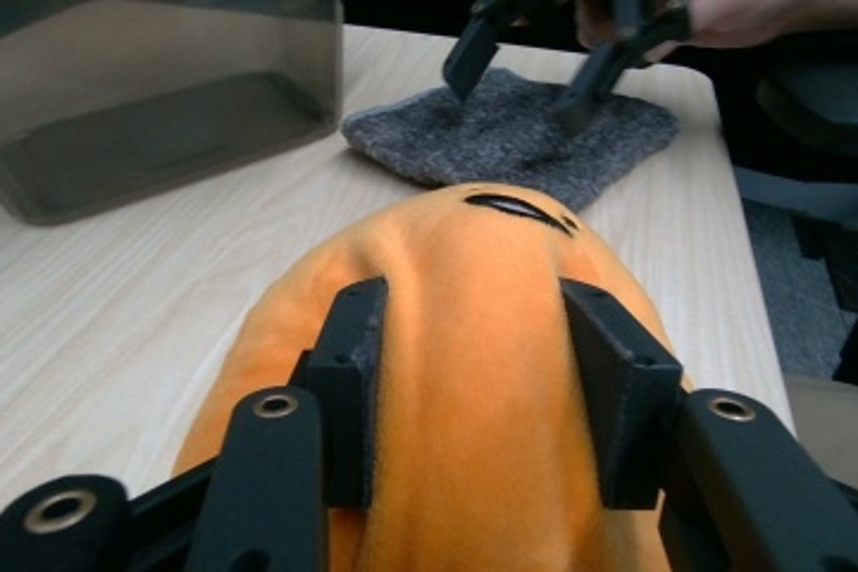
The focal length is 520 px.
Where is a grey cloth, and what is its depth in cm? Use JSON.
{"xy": [492, 139], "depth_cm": 28.7}
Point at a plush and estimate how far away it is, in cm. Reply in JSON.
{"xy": [485, 496], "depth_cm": 7.8}
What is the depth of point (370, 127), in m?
0.298
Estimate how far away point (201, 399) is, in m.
0.197
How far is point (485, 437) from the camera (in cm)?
8.1
